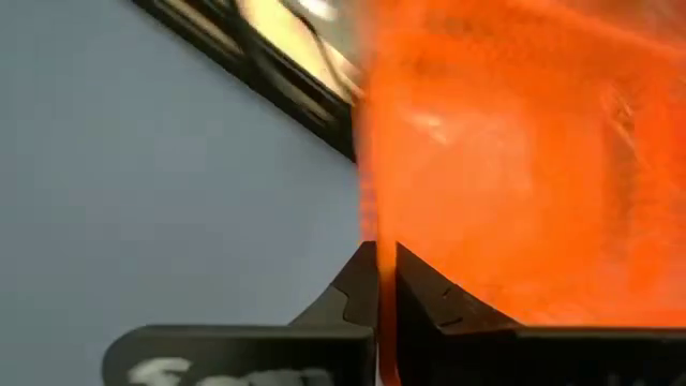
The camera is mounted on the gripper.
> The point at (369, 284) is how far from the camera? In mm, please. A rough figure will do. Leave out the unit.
75
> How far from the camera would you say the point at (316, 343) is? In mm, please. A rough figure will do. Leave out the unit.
35
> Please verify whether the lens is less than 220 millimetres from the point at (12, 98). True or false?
False.
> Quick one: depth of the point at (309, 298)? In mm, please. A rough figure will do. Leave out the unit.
370
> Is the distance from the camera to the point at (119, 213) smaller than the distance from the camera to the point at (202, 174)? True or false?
True.
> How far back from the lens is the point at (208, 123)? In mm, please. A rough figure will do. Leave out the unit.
389
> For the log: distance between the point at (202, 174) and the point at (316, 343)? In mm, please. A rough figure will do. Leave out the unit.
359
